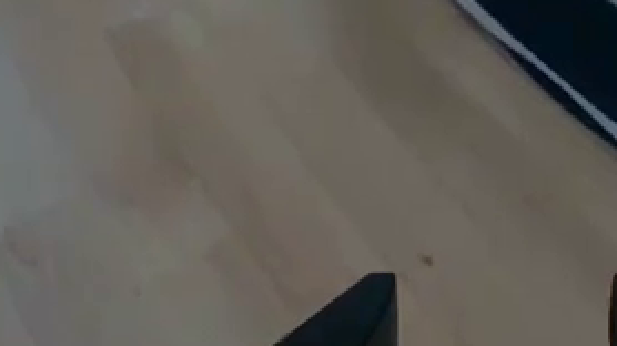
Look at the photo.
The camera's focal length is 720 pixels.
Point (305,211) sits 32.6 centimeters from the camera.
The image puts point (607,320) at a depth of 27.9 centimeters.
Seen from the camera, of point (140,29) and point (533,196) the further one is point (140,29).
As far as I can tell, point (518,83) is 35.9 centimeters from the camera.
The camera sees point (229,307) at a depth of 30.3 centimeters.
